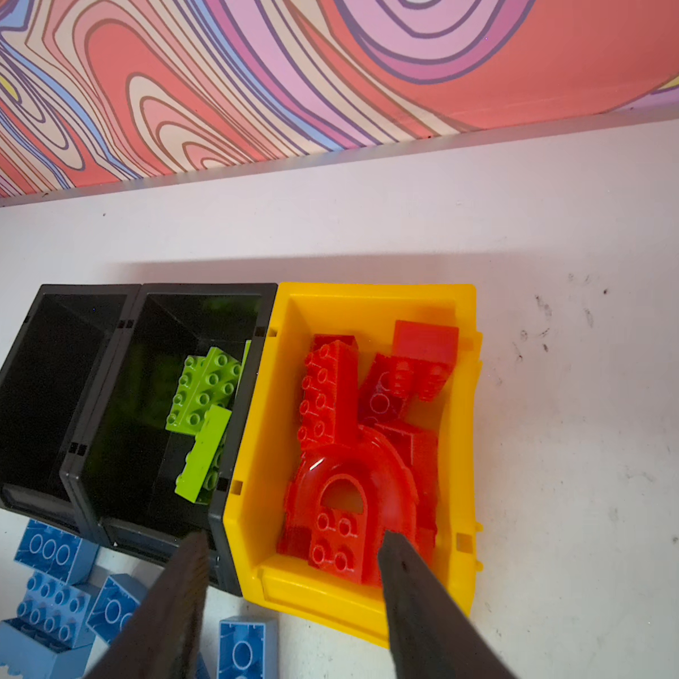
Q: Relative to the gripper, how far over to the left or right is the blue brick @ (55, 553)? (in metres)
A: Left by 0.181 m
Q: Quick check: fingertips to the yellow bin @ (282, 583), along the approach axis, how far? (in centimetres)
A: ~7.0 cm
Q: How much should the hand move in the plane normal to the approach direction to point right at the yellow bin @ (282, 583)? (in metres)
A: Left by 0.002 m / down by 0.123 m
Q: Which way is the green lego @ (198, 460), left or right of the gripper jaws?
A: Left
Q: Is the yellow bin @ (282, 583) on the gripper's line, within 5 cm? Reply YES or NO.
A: NO
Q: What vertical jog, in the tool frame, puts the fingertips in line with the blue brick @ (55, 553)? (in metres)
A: Down by 0.189 m
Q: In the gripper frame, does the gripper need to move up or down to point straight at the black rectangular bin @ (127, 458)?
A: Down
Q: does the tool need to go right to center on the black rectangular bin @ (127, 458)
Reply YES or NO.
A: NO
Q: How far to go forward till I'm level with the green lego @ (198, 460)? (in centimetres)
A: ~14.6 cm
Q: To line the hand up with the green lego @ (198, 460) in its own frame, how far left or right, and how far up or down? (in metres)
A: Left by 0.062 m / down by 0.109 m
